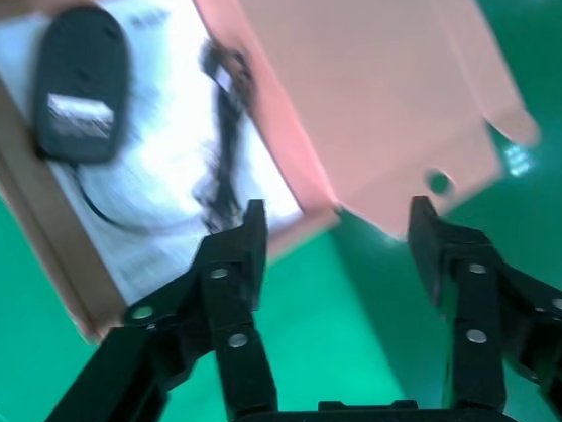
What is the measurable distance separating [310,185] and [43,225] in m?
0.187

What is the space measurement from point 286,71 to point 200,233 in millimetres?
138

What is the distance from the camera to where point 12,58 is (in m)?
0.307

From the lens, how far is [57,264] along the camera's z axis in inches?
11.50

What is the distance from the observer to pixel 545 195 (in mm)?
505

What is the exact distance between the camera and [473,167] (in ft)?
1.259

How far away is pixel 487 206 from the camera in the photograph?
46.8cm

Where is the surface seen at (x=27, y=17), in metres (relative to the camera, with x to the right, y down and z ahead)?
(-0.176, -0.135, 0.315)

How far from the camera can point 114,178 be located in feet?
1.053

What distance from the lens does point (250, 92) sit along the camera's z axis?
35.3 cm

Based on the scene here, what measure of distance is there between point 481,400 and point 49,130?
0.307 m

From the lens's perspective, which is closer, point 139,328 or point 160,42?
point 139,328

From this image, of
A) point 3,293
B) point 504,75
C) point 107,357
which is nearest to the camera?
point 107,357

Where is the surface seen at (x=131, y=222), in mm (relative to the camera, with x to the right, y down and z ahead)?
(-105, 8, 321)

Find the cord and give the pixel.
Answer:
(226, 139)

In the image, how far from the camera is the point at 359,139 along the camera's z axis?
0.342 metres

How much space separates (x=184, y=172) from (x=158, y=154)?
0.022 metres

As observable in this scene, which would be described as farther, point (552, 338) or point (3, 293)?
point (3, 293)

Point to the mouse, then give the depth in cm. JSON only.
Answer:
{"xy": [82, 78], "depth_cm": 31.3}
